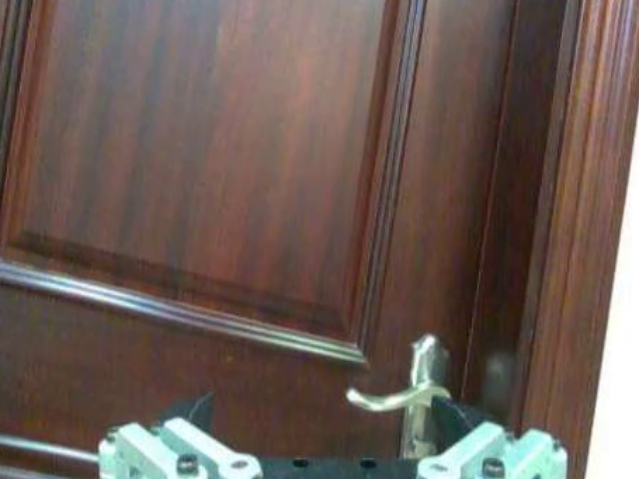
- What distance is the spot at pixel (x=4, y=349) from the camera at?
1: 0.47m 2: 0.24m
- 1
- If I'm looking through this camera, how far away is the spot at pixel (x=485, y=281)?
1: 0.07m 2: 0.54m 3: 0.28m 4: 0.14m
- 2
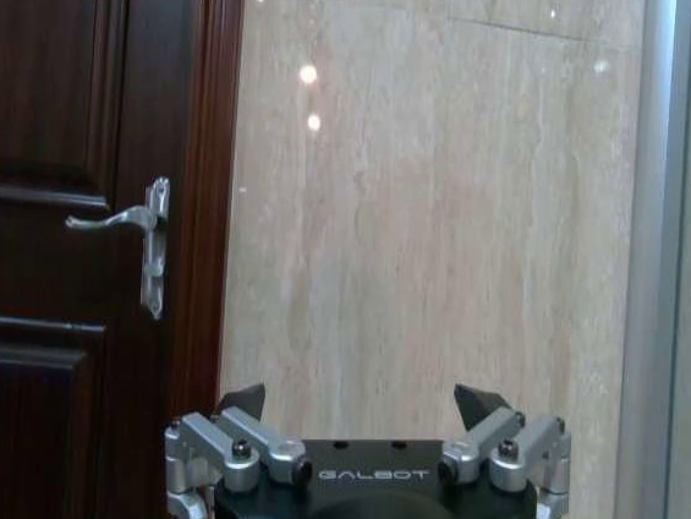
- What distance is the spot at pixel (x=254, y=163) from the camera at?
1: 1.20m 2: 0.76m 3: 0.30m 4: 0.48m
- 4
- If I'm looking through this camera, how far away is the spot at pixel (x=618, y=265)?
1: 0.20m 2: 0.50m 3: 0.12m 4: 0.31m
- 2
